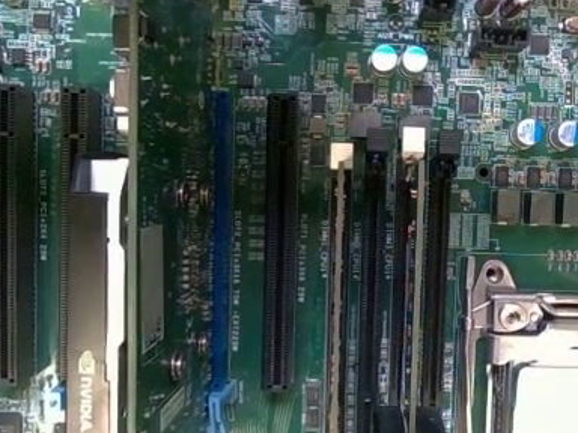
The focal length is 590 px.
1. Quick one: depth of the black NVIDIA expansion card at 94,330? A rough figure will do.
122 mm
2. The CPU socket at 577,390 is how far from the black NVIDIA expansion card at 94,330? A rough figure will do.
142 mm
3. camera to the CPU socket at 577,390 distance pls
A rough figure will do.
173 mm
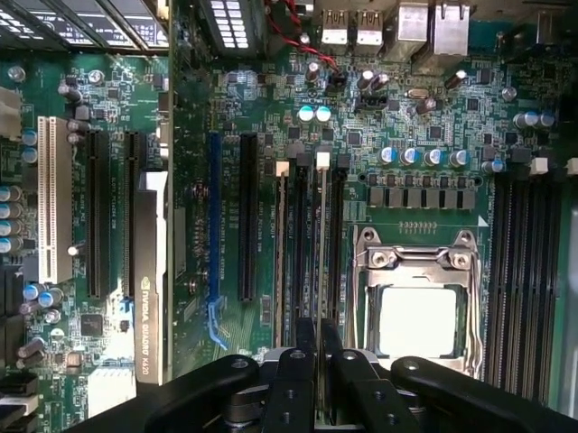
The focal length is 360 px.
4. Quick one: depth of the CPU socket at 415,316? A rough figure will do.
197 mm
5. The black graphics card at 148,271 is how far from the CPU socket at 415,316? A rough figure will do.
143 mm
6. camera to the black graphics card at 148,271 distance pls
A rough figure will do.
129 mm
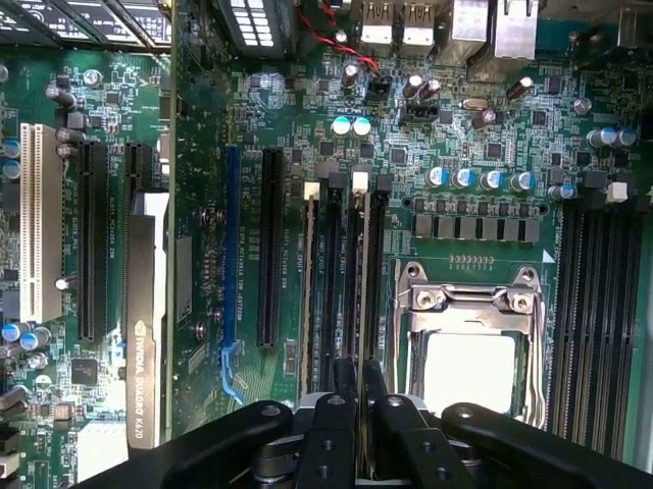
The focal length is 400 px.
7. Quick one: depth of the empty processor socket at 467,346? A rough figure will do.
188 mm
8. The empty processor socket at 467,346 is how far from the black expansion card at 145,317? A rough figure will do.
141 mm
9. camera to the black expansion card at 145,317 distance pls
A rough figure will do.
120 mm
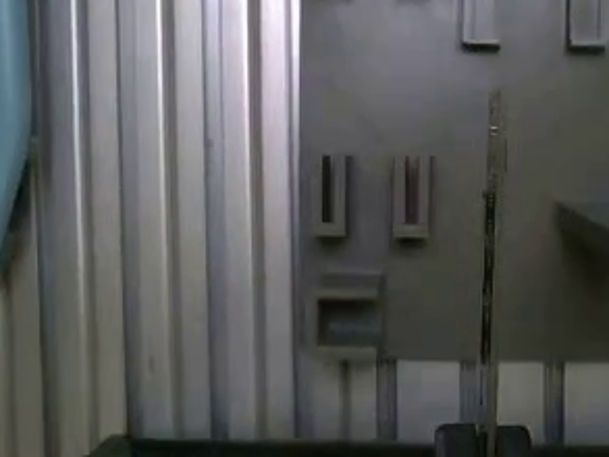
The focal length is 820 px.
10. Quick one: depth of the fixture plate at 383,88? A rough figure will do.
367 mm
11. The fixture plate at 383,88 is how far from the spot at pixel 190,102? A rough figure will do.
90 mm
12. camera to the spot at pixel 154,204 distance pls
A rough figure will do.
393 mm
